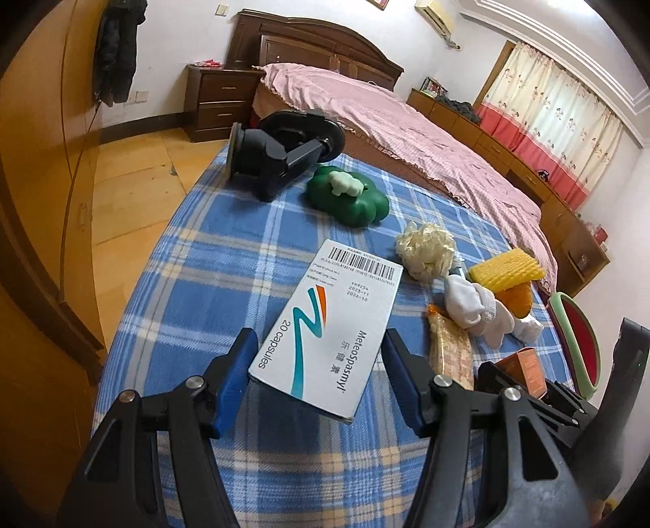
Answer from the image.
1. Ranking the blue plaid tablecloth at [228, 252] and the white medicine box at [329, 329] by distance from the camera, which comes out farther?
blue plaid tablecloth
2. what depth is the point at [129, 140] at
(in centimetres) Digits only.
116.6
3. Tell me the distance from the viewpoint to the point at [385, 238]. (in centimetres) Digits only.
26.4
4. Would you say the green toy at [347, 197] is behind the point at [194, 87], depth-wise, from the camera's view? Write 1 for yes and 0 for no.
0
